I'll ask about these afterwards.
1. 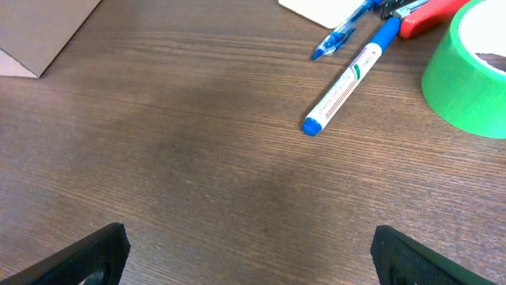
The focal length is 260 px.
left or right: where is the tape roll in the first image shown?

right

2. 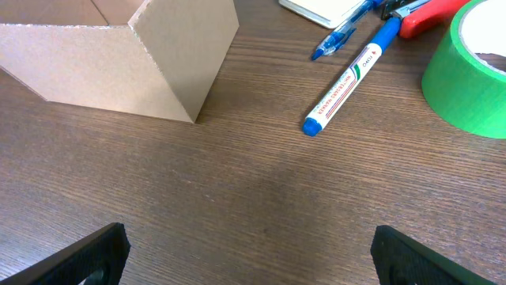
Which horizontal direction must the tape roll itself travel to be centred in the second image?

left

